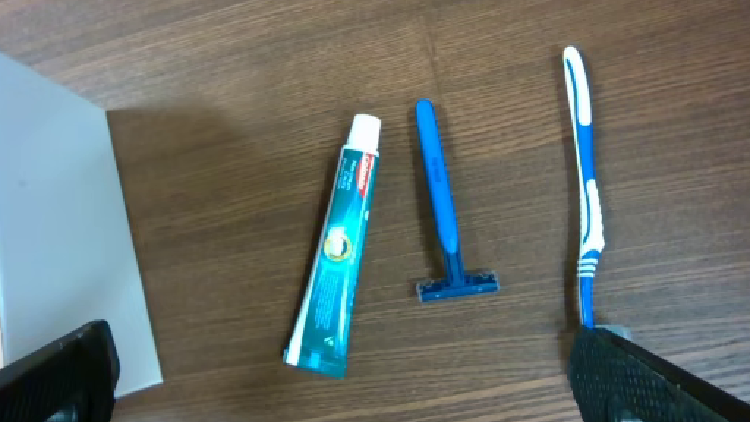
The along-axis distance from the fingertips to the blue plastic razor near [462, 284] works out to 13 cm.
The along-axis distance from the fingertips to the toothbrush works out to 19 cm.
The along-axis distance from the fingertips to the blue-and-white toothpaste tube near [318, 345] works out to 12 cm.
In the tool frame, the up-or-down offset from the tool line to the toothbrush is 1 cm up.
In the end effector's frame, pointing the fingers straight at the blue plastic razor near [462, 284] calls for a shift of 6 cm to the right and 8 cm down.
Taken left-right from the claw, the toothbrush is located 12 cm to the right.
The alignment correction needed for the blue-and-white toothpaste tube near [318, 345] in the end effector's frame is 2 cm to the left and 12 cm down.
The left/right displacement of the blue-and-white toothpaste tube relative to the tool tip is 2 cm to the left.
